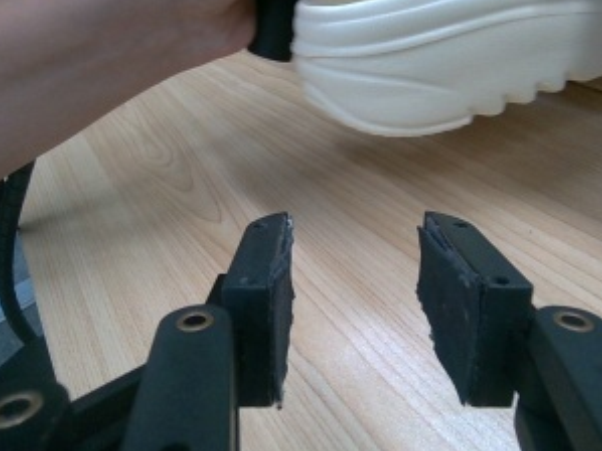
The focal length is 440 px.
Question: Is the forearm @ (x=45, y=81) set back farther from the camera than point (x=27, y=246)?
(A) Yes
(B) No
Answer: B

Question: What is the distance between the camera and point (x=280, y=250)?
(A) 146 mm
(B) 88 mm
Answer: B

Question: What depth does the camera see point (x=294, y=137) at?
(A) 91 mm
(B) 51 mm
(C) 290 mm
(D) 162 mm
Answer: C

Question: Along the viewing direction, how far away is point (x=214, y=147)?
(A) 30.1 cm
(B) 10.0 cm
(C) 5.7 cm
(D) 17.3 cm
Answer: A

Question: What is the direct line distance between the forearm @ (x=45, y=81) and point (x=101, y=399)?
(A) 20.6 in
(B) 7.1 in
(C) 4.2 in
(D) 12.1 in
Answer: B

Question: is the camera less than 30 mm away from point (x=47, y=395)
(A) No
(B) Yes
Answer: A

